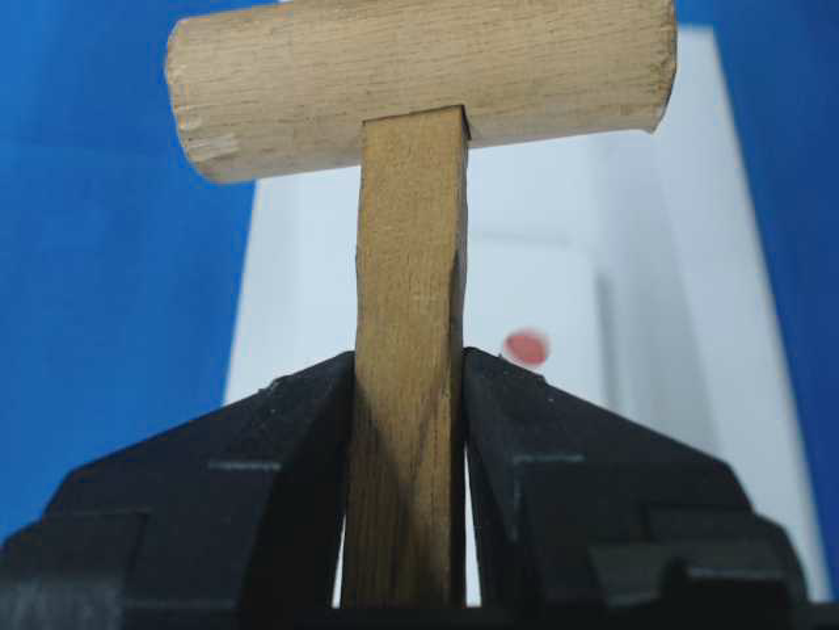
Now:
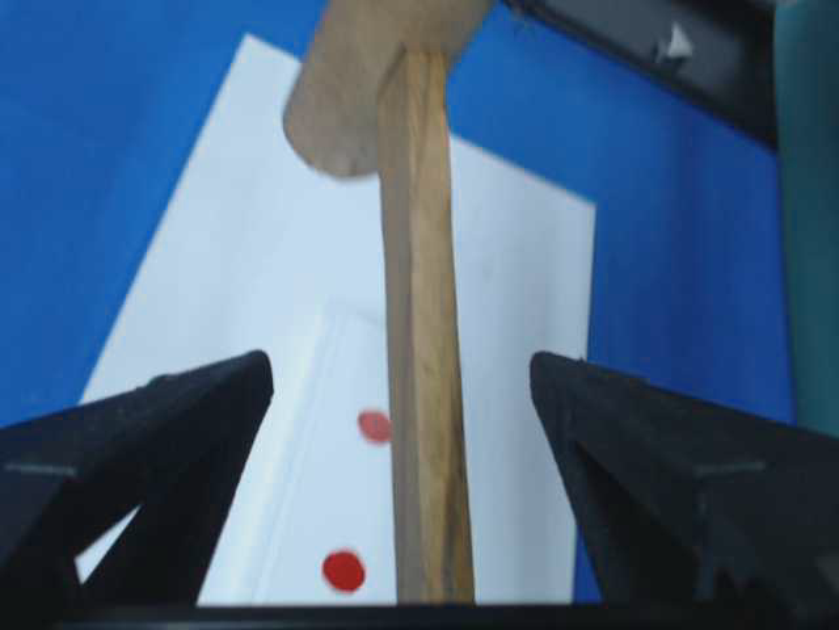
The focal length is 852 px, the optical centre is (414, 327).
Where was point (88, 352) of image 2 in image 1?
[213, 371]
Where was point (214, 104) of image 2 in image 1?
hidden
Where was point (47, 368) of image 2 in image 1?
[179, 397]
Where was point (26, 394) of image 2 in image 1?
[166, 427]
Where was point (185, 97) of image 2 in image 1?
hidden
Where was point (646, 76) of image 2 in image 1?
out of view
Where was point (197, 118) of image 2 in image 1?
hidden
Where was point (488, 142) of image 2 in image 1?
hidden
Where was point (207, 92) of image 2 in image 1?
hidden
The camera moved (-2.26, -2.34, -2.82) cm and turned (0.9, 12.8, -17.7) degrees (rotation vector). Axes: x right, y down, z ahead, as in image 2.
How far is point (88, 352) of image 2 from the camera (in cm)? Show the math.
In image 1: (213, 371)
Lens distortion: small
Without the rotation = (213, 371) rotated by (-0.9, -12.8, 17.7) degrees = (-6, 289)
Disparity in x = -6 - 88 = -94 px
Pixels from centre = -6 - 414 = -420 px
Depth = (focal length × move right - pixels from centre × move ahead) / disparity = (852 × (-2.26) - (-420) × (-2.82)) / (-94) = (-1925.52 - 1184.4) / (-94) = -3109.92 / (-94) = 33.1 cm
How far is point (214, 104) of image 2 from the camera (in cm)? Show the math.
In image 1: hidden, so can't triangulate
Depth by eye ≈ 41.3 cm
